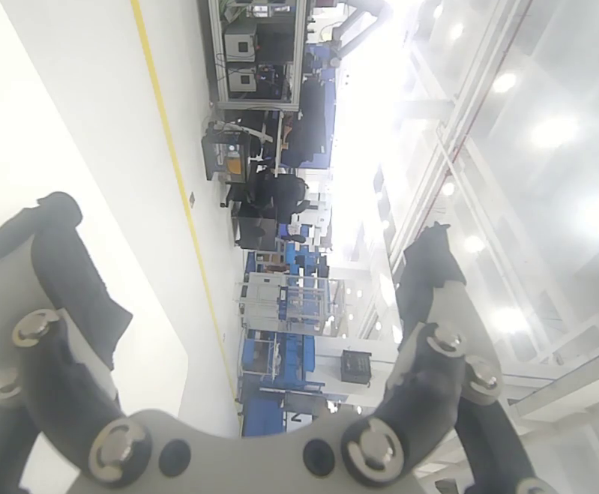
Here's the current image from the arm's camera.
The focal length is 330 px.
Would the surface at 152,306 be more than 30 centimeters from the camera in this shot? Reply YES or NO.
YES
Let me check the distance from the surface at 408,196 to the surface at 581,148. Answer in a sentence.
They're about 278 centimeters apart.
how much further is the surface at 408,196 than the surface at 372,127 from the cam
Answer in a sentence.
I'd say 118 centimeters.
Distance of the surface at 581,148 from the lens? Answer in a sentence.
The camera is 459 centimeters from the surface at 581,148.
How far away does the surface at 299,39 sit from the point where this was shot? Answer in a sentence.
I'd estimate 287 centimeters.
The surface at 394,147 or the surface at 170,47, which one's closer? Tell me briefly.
The surface at 170,47, I think.
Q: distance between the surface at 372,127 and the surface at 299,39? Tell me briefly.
Looks like 324 centimeters.
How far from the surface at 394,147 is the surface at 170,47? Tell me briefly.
Roughly 526 centimeters.
